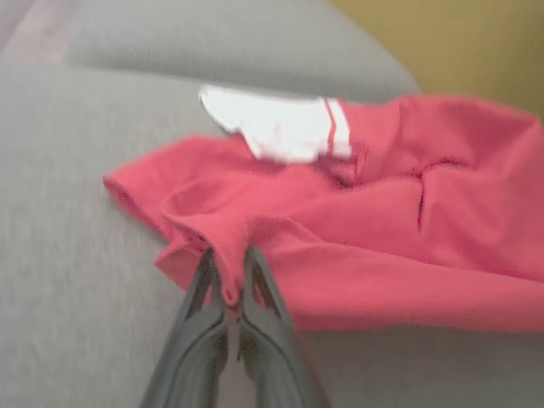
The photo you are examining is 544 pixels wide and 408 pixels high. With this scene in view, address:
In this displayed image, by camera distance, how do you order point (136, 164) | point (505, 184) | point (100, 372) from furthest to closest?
1. point (505, 184)
2. point (136, 164)
3. point (100, 372)

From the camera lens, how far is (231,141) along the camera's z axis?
0.805 ft

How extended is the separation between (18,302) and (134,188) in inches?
2.88

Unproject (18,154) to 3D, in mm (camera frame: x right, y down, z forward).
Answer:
(-143, -28, 209)

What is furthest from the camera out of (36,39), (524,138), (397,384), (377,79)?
(36,39)

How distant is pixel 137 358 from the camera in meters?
0.143

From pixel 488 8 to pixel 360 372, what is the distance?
662mm

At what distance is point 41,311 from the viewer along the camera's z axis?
0.145 metres

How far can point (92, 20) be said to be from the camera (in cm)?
53.3

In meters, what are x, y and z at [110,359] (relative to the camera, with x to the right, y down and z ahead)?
(-0.061, 0.058, 0.140)

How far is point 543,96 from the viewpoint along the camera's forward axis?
638 millimetres

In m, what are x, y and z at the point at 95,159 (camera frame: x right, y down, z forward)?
(-0.103, -0.026, 0.223)

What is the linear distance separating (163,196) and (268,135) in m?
0.091

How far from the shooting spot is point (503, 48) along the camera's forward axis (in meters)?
0.617

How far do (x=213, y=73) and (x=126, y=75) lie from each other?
0.203m

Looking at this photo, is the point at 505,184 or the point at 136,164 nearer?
the point at 136,164

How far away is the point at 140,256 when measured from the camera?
0.586ft

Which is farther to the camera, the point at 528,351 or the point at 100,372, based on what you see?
the point at 528,351

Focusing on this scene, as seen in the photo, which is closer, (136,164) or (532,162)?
(136,164)

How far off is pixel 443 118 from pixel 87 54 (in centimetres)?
43.8

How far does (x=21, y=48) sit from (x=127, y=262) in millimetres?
1297

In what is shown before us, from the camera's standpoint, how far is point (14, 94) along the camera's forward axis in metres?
0.264

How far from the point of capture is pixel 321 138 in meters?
0.262
